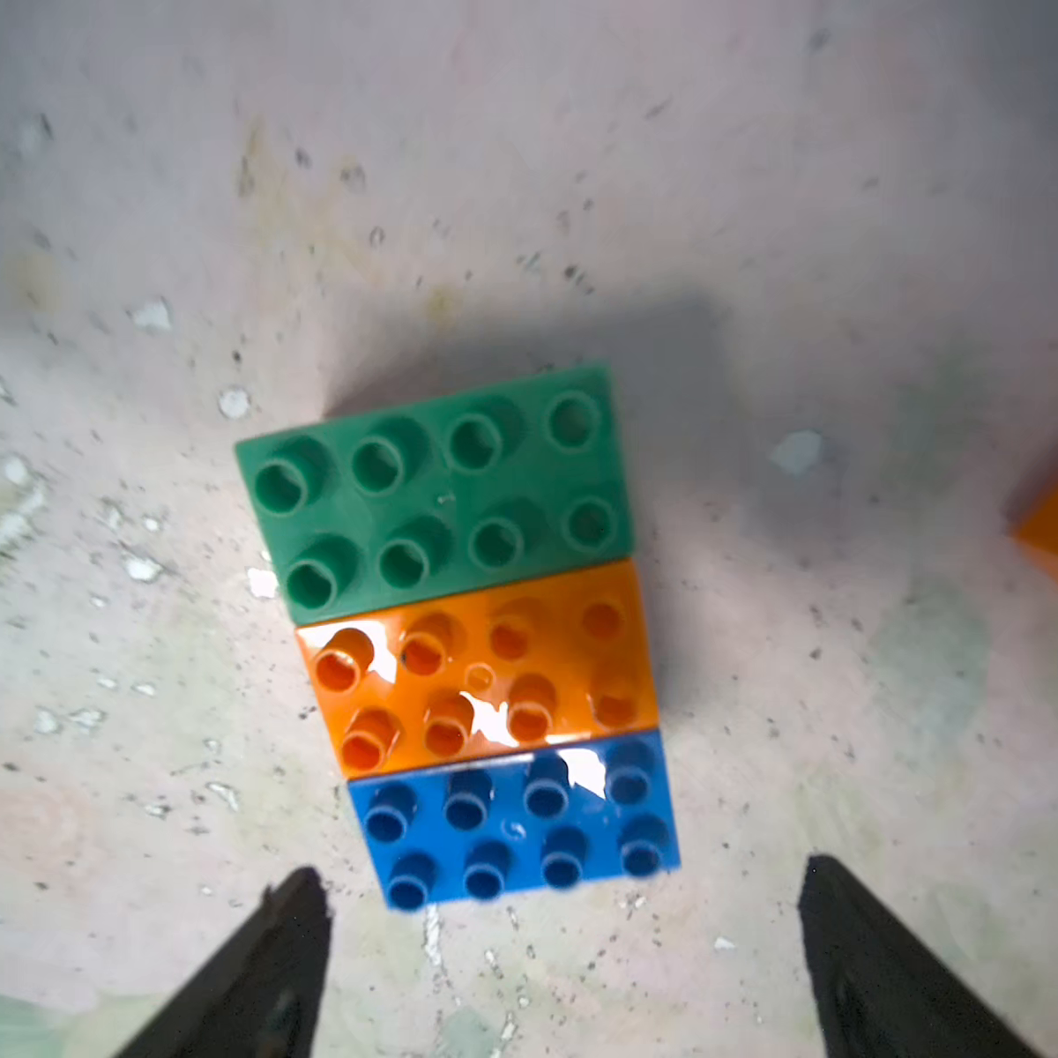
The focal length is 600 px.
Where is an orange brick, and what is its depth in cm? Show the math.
Location: (519, 666)
Opposite edges: (320, 709), (645, 642)
Span in pixels = sqrt((645 - 320)^2 + (709 - 642)^2) = 332 px
Physical span: about 6.3 cm
Distance from the camera = focal length * physical span / span in pixels = 600 * 6.3 / 332 = 11.4 cm
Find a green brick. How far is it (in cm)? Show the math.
Location: (455, 494)
Opposite edges: (265, 537), (620, 458)
Span in pixels = sqrt((620 - 265)^2 + (537 - 458)^2) = 364 px
Physical span: about 6.2 cm
Distance from the camera = focal length * physical span / span in pixels = 600 * 6.2 / 364 = 10.2 cm
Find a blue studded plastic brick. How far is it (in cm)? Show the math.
Location: (555, 817)
Opposite edges: (370, 850), (669, 800)
Span in pixels = sqrt((669 - 370)^2 + (850 - 800)^2) = 303 px
Physical span: about 6.0 cm
Distance from the camera = focal length * physical span / span in pixels = 600 * 6.0 / 303 = 11.9 cm
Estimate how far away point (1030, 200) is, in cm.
11.9
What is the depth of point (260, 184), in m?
0.123
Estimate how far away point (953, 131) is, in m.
0.116
